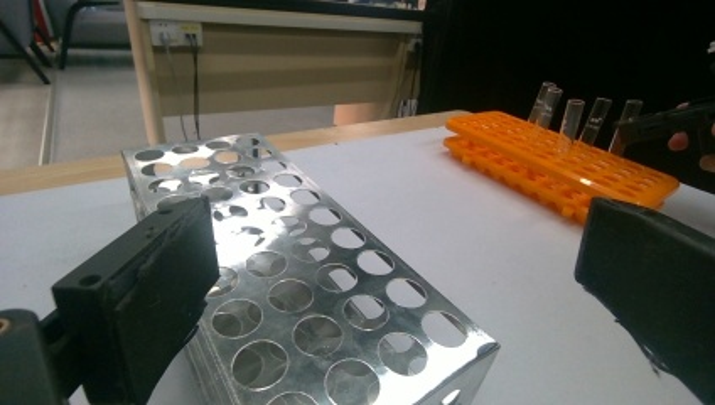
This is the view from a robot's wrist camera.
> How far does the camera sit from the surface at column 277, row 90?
65.1 inches
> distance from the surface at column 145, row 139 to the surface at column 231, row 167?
82.3 inches
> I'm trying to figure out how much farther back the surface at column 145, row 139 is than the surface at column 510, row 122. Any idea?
58.8 inches
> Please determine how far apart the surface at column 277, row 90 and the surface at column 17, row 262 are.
59.4 inches
